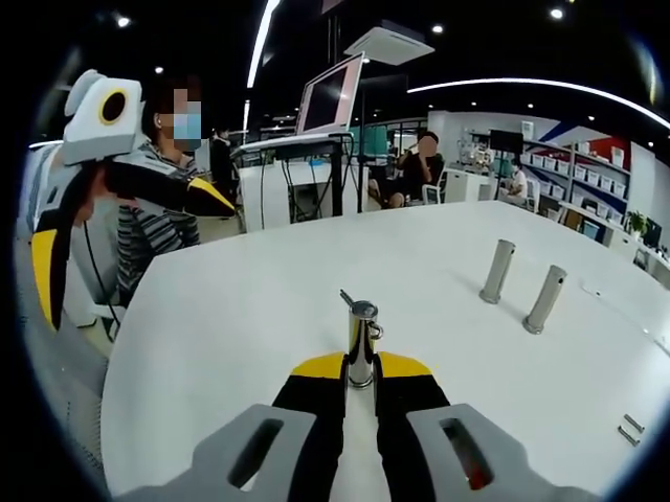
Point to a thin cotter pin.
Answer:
(345, 299)

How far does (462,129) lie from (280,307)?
6.262 m

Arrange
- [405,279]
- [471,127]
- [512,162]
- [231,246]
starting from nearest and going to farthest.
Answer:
[405,279] < [231,246] < [512,162] < [471,127]

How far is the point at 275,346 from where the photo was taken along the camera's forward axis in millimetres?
152

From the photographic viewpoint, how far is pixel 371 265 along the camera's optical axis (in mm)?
271

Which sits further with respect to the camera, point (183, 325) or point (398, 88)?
point (398, 88)

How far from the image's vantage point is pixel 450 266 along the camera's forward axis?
0.270 m

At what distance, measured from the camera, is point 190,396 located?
0.097 meters

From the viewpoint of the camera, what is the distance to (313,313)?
0.190m

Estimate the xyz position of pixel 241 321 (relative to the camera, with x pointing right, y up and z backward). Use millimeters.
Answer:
(-96, -58, -173)

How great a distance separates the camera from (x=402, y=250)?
0.312 metres

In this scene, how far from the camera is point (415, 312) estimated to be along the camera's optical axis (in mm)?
191

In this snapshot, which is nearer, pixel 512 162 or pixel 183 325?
pixel 183 325

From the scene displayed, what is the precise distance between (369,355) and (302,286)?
0.437 feet

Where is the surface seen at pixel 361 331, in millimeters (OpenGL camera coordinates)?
(6, -36, -102)

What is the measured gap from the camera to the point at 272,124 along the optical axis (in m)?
4.446

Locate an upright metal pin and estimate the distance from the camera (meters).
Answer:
(363, 333), 0.102 meters

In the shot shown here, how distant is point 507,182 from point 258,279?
13.901 ft

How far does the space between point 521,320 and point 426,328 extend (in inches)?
4.28
